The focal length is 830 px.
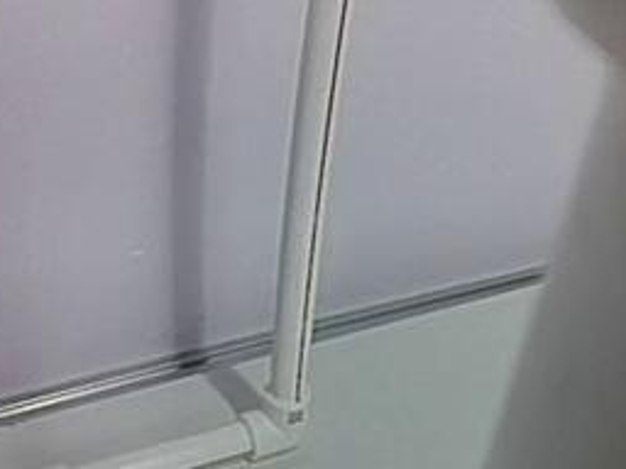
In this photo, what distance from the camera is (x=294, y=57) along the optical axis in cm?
61.6

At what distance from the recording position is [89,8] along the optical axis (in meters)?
0.53

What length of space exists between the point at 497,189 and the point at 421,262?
10.3 centimetres

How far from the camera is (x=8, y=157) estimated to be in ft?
1.79

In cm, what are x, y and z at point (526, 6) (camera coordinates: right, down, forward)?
(18.1, -20.3, 69.6)

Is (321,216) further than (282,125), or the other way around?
(282,125)

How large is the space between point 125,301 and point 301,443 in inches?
7.00

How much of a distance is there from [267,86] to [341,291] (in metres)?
0.22

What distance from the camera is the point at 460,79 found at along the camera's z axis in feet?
2.30

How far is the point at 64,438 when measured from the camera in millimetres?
580

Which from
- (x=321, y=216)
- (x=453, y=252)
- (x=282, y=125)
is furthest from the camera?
(x=453, y=252)

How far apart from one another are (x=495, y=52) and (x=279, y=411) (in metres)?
0.36

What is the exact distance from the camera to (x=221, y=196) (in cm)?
64.4

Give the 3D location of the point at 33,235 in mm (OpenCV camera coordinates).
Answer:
(-202, -3, 579)

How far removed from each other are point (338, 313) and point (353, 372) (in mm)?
92

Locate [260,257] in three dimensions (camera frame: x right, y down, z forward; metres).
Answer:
(-0.043, 0.019, 0.691)

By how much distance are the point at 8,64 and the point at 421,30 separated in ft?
1.06

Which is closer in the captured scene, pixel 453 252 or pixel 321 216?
pixel 321 216

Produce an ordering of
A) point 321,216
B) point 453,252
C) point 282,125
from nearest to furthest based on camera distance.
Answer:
point 321,216
point 282,125
point 453,252

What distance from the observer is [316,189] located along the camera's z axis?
476 millimetres

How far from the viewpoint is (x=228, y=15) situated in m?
0.57

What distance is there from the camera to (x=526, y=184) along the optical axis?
0.81 m
